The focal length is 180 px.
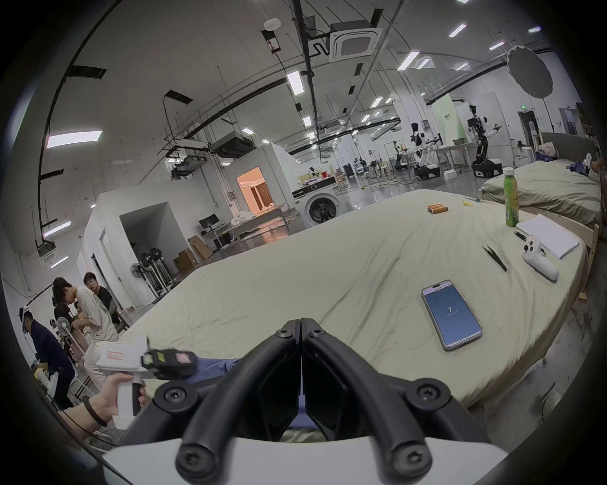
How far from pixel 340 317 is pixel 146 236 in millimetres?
7836

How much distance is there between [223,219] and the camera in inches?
269.41

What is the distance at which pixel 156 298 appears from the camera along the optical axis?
10.821 feet

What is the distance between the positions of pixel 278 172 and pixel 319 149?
8.290 ft

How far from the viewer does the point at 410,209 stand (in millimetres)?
788

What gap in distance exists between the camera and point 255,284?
0.71 m

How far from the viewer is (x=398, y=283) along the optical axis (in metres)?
0.38

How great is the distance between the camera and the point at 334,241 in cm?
81.1

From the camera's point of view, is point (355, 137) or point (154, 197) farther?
point (355, 137)

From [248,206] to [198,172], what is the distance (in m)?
2.66

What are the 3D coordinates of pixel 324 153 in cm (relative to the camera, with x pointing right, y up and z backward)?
(100.1, 424.8, -780.1)

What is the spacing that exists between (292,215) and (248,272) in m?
6.02

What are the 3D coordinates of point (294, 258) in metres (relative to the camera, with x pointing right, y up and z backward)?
(-0.042, -0.070, -0.826)

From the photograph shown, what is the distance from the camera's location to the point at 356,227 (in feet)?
2.83

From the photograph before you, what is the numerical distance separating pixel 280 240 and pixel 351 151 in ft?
26.36

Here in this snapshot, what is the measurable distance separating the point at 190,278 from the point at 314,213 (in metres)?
1.67

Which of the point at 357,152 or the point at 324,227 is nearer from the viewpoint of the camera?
the point at 324,227

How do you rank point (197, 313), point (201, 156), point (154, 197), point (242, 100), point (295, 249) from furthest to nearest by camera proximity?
point (201, 156) > point (154, 197) > point (242, 100) > point (295, 249) > point (197, 313)

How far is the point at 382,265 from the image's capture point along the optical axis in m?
0.48

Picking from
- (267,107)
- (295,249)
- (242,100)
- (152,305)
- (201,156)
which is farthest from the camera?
(267,107)

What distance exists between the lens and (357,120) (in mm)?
7256

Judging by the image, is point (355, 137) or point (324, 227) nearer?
point (324, 227)

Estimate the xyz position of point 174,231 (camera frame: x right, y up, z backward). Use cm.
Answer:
(-435.4, 37.3, -502.9)
